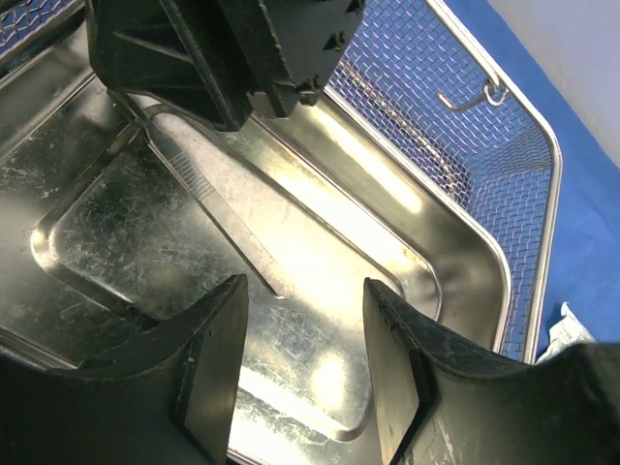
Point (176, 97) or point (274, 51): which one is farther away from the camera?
point (176, 97)
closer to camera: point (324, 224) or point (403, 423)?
point (403, 423)
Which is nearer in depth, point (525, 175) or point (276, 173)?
point (276, 173)
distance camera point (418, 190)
around 218 millimeters
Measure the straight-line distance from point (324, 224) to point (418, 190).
around 53 millimeters
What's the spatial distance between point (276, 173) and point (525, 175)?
around 173 millimeters
